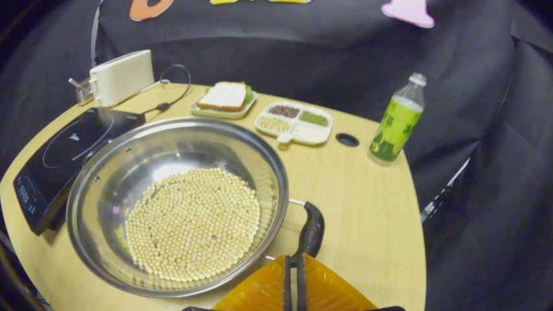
**What distance is the wooden table located at [368, 211] from the camera at? In inches, please. Use a full sentence.**
As far as I can tell, the wooden table located at [368, 211] is 11.7 in from the camera.

**Give me the range from the camera to the sandwich located at [224, 99]. In inches, please. Use a full sentence.**
The sandwich located at [224, 99] is at a depth of 19.4 in.

**How far would I have to move to get from the spot at [215, 171] to the green bottle located at [394, 122] in a straight line? In inches, please. Use a full sentence.**
Going straight from the spot at [215, 171] to the green bottle located at [394, 122] covers 12.4 in.

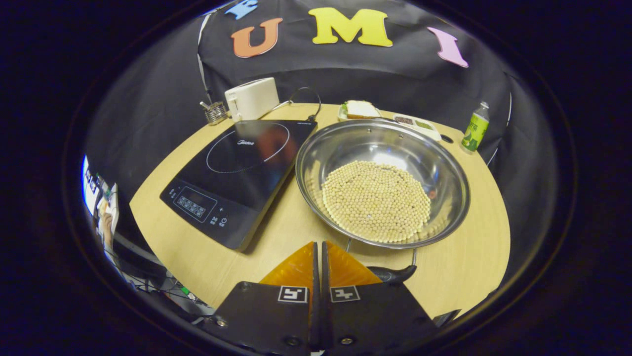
**What distance is the white toaster located at [252, 98] from the camera at? In inches, please. Use a full sentence.**
As far as I can tell, the white toaster located at [252, 98] is 16.9 in from the camera.

**Give me the range from the camera to the sandwich plate located at [360, 109]. In inches, please. Use a full sentence.**
The sandwich plate located at [360, 109] is at a depth of 18.4 in.

**How far would I have to move to get from the sandwich plate located at [360, 109] to the white toaster located at [252, 98] in a straight line? In inches, please. Use a full sentence.**
Going straight from the sandwich plate located at [360, 109] to the white toaster located at [252, 98] covers 14.5 in.

